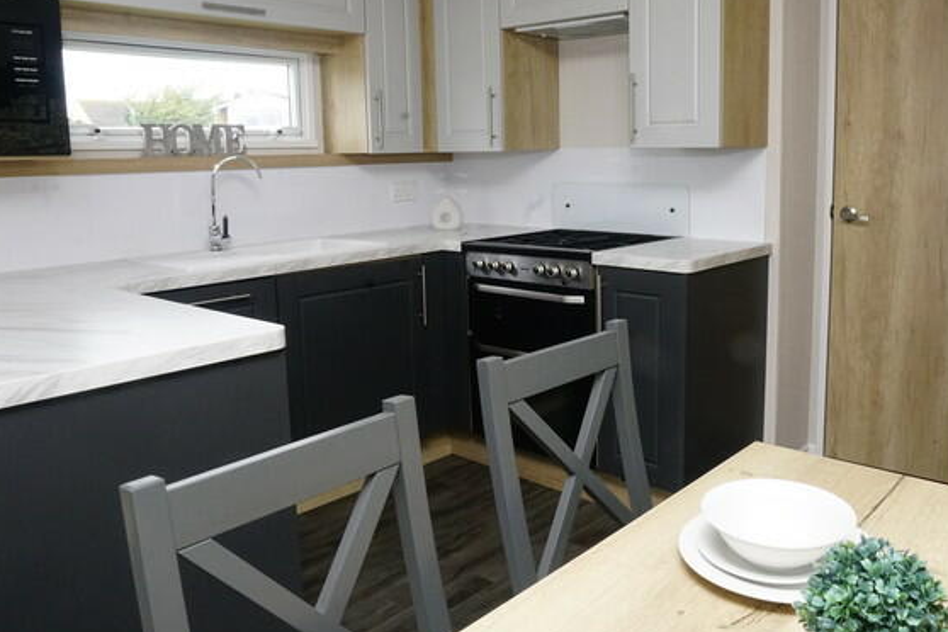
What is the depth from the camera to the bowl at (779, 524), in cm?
89.0
